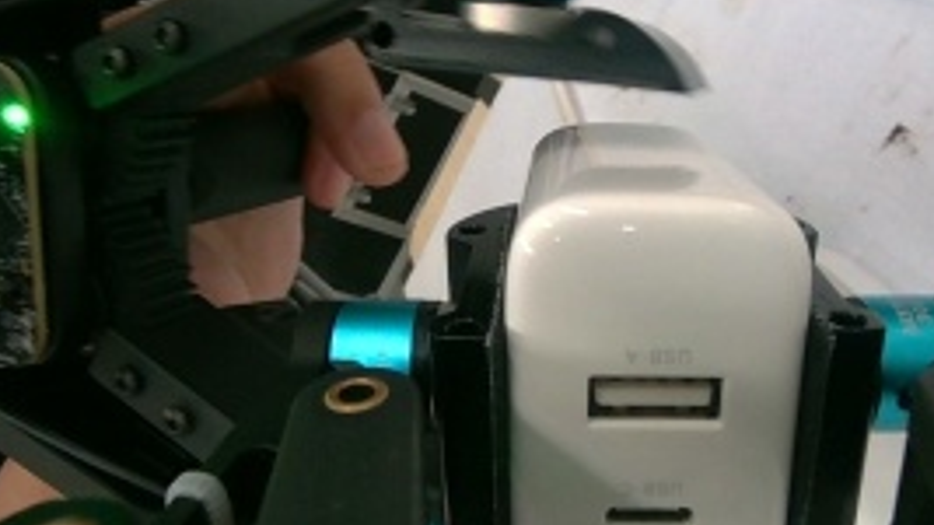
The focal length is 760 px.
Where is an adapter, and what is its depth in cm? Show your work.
Pixel: (662, 267)
Endpoints: (512, 378), (795, 390)
Size in the image = √((795 - 512)² + (390 - 378)²) = 283 px
Actual size ≈ 3.0 cm
Distance = focal length × actual size / size in the image = 760 × 3.0 / 283 = 8.1 cm
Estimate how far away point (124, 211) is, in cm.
12.4
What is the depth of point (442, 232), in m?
0.527
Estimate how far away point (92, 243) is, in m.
0.121
